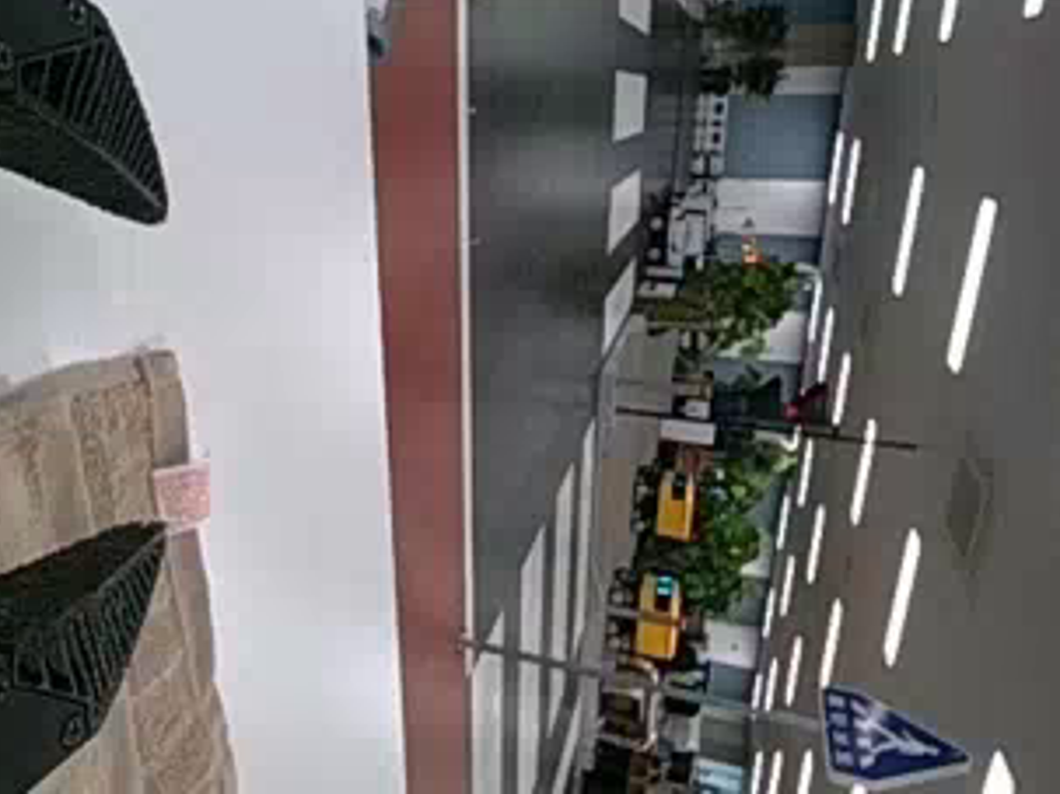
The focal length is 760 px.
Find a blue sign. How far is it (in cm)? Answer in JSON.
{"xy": [886, 753], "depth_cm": 280.3}
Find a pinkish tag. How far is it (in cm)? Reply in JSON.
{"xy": [183, 484], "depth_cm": 27.9}
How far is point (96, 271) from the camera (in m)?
0.250
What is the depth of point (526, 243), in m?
3.995
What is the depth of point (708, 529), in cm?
1099.9
